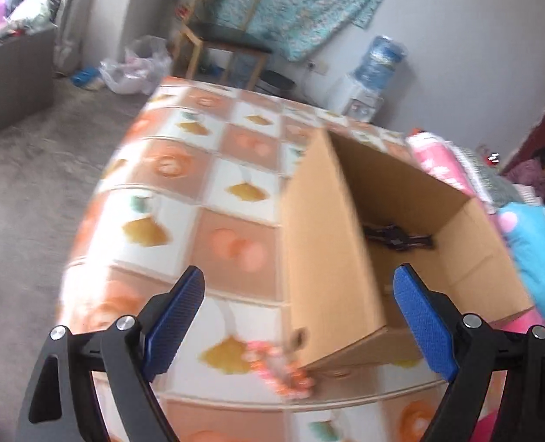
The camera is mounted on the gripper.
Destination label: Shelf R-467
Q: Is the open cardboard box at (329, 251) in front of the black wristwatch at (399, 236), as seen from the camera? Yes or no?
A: yes
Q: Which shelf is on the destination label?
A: The destination label says shelf R-467.
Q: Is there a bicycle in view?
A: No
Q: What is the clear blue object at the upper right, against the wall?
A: It is a large water bottle on a dispenser.
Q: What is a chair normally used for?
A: A chair is normally used for sitting on.
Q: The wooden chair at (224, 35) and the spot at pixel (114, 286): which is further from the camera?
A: the wooden chair at (224, 35)
